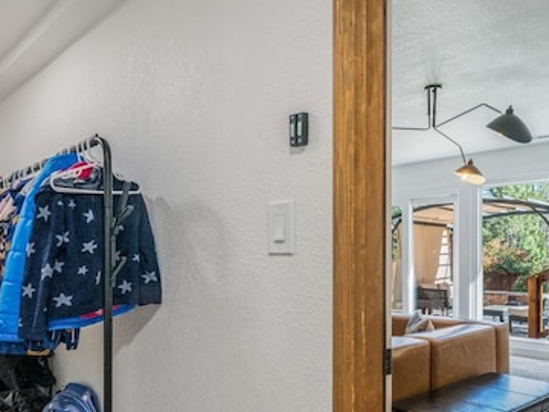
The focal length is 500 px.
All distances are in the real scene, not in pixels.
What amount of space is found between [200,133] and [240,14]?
1.21 ft

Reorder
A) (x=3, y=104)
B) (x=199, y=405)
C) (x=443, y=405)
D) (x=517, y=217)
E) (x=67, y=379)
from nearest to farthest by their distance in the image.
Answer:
1. (x=199, y=405)
2. (x=67, y=379)
3. (x=443, y=405)
4. (x=3, y=104)
5. (x=517, y=217)

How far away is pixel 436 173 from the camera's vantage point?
691cm

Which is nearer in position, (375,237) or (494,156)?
(375,237)

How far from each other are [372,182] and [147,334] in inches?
41.7

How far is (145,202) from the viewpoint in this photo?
1830 millimetres

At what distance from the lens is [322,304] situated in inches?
47.3

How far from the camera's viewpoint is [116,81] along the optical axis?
2.06m

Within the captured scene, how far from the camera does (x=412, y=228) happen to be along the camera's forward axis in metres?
7.33

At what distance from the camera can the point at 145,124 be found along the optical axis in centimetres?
188

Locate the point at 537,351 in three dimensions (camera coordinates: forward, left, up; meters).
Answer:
(5.90, -2.97, -1.68)

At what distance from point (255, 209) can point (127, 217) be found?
47cm

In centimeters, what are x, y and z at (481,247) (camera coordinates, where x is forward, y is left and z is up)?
(653, -256, -55)

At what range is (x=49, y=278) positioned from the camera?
1340mm

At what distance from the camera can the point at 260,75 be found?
143 cm

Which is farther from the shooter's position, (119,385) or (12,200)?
(119,385)

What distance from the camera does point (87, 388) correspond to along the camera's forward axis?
6.53ft

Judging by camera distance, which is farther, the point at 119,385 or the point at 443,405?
the point at 443,405

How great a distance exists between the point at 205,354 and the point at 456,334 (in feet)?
7.37

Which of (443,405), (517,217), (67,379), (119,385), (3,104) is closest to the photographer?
(119,385)

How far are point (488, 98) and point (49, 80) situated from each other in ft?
10.7

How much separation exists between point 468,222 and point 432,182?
721 mm

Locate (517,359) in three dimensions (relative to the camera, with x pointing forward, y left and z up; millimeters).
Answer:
(5775, -2705, -1735)
